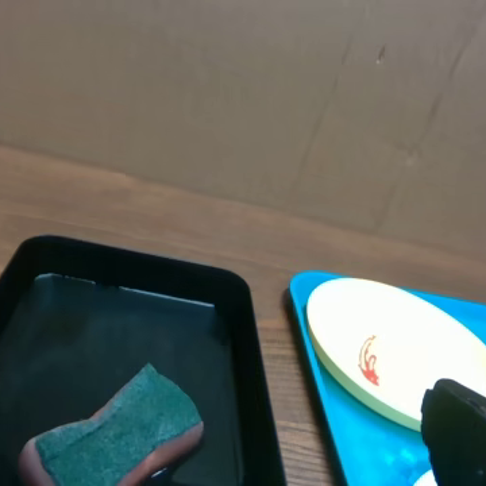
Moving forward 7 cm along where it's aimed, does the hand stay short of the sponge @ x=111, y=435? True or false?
true
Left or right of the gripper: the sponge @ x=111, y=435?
left
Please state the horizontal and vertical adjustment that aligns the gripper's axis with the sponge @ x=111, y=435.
5.5 cm left, then 12.4 cm down
